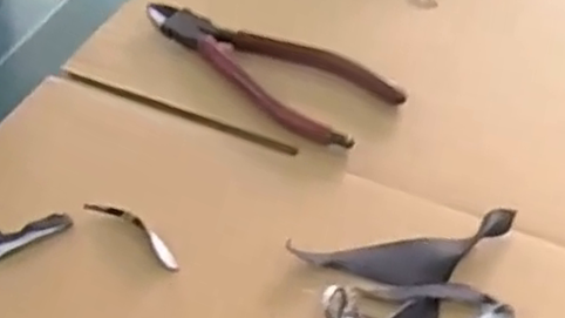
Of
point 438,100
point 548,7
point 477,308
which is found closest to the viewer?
point 477,308

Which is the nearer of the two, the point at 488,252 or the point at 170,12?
the point at 488,252

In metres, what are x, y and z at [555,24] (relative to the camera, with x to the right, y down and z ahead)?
(0.151, -0.075, 0.444)

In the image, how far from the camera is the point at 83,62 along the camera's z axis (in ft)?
1.481

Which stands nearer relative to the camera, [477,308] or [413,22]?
[477,308]

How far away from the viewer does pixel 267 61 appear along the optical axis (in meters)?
0.435

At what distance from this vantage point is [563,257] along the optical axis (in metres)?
0.343

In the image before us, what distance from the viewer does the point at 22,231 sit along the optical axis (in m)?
0.373

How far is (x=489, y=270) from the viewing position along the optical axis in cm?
34.1

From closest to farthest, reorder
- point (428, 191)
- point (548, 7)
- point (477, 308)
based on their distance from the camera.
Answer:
1. point (477, 308)
2. point (428, 191)
3. point (548, 7)

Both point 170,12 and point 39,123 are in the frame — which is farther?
point 170,12

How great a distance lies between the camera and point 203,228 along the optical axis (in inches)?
14.27

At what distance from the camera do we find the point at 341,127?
0.399 metres

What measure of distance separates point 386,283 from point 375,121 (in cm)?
9.7

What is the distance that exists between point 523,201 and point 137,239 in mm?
175

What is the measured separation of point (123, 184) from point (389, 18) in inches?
7.01

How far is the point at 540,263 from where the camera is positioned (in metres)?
0.341

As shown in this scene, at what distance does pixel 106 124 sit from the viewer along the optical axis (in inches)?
16.32

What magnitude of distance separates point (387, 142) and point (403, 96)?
2.9 cm

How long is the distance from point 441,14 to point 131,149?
188 millimetres

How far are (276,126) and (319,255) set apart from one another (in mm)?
84

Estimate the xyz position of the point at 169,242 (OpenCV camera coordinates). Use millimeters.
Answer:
(-50, 37, 359)

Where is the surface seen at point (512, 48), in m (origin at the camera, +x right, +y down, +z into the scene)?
(0.124, -0.059, 0.434)
